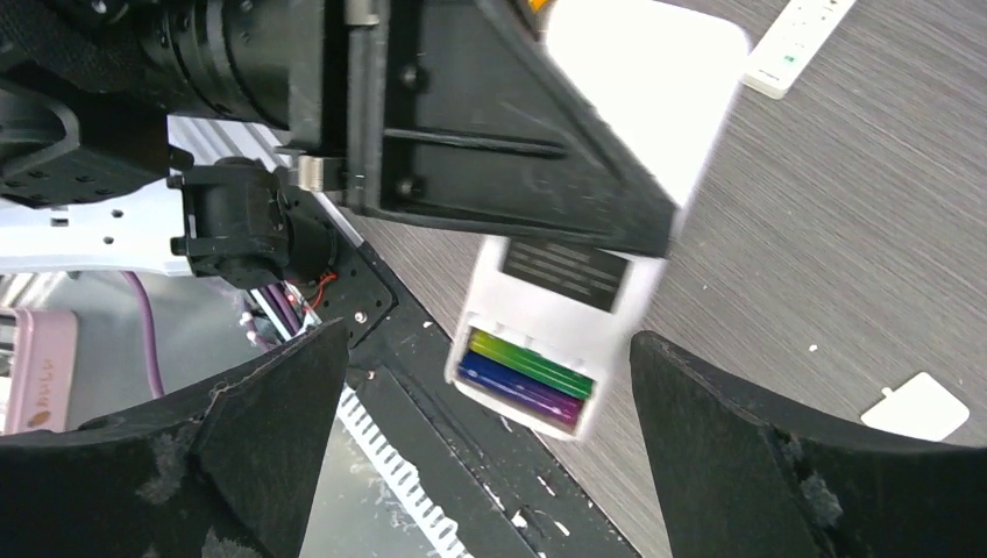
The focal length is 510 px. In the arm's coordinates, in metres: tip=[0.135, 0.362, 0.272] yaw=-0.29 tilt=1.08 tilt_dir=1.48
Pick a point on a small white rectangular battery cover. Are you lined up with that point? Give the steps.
Small white rectangular battery cover: at (913, 409)
Where the gripper would land if it went straight down: (502, 339)
Gap right in the image ≈ 0.193 m
Gap up in the image ≈ -0.035 m
Image right, in the arm's axes = (cos(yaw), sin(yaw)) = (cos(-0.29), sin(-0.29)) = (0.958, -0.286)
Image up, in the arm's axes = (-sin(yaw), cos(yaw)) = (0.286, 0.958)
Move = gap right × image right + gap up × image up = 0.193 × (0.958, -0.286) + (-0.035) × (0.286, 0.958) = (0.175, -0.089) m
Goal = tip + move = (0.135, 0.362) + (0.175, -0.089) = (0.310, 0.273) m
Distance to move = √(0.175² + (-0.089)²) = 0.196 m
Lined up (within 0.02 m)? 0.196 ≥ 0.02, so no
